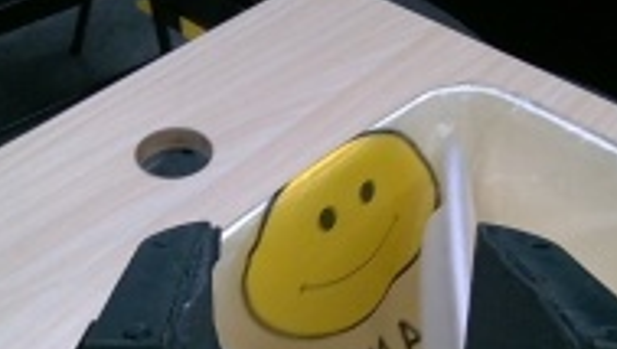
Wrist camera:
Which is the more distant of the spot at (171, 73) and the spot at (11, 207)?

the spot at (171, 73)

camera distance: the spot at (226, 194) less than the spot at (507, 145)? Yes or no?

no

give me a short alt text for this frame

A robot gripper reaches toward a smiley-face design at a pale tray on a wooden tabletop.

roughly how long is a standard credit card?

about 8.6 cm

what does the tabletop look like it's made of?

It looks like light wood or a wood-effect laminate.

Depth estimate for the yellow smiley sticker at (337, 233), please.

241 mm

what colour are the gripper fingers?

dark grey, almost black

